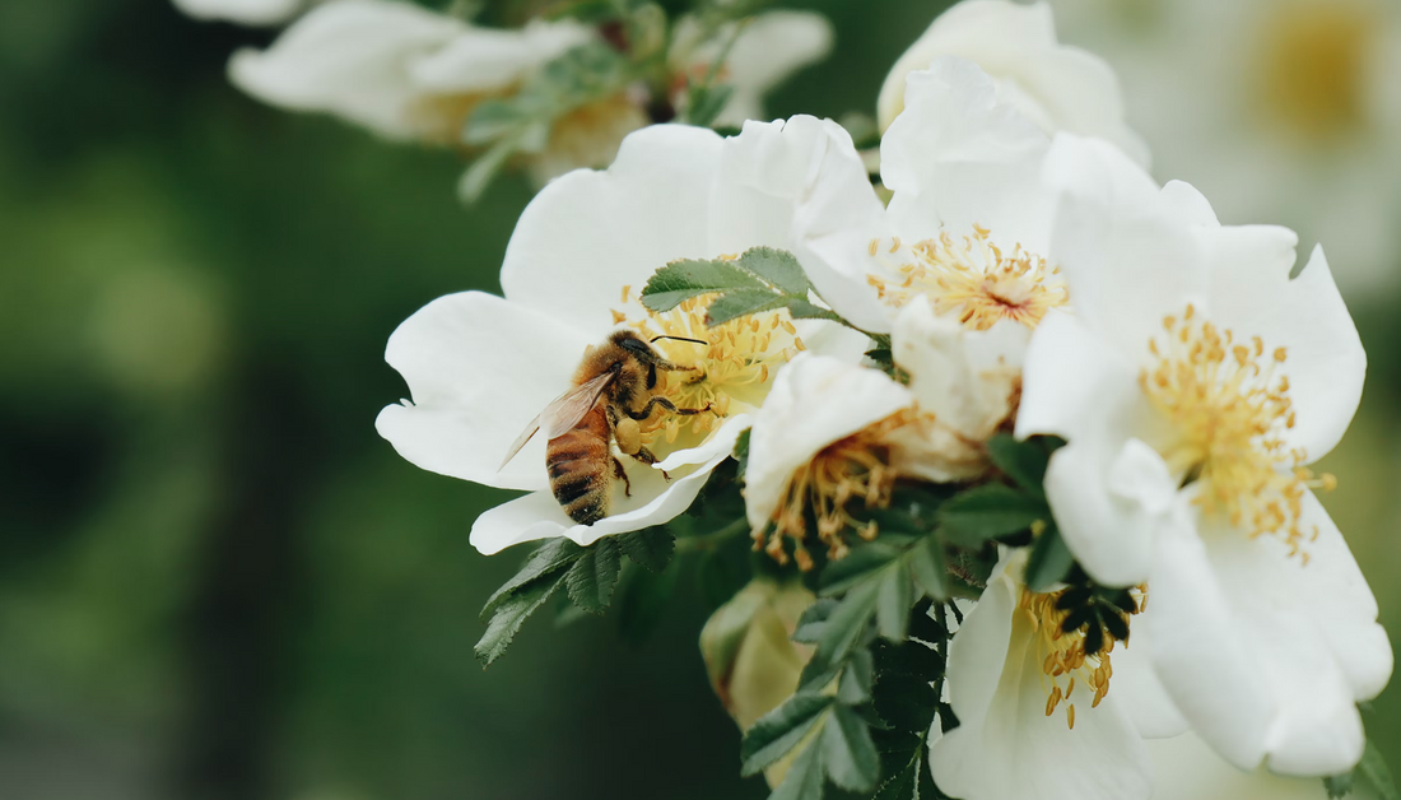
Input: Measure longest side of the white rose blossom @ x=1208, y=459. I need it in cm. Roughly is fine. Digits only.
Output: 4
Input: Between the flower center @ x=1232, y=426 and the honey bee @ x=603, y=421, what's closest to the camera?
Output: flower center
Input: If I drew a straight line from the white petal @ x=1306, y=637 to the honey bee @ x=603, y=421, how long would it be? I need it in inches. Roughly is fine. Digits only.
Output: 2
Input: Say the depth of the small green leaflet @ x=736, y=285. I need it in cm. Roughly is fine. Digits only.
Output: 12
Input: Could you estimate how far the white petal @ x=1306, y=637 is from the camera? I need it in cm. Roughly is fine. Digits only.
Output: 11
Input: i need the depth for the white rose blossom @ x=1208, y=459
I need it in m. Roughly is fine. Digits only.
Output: 0.11
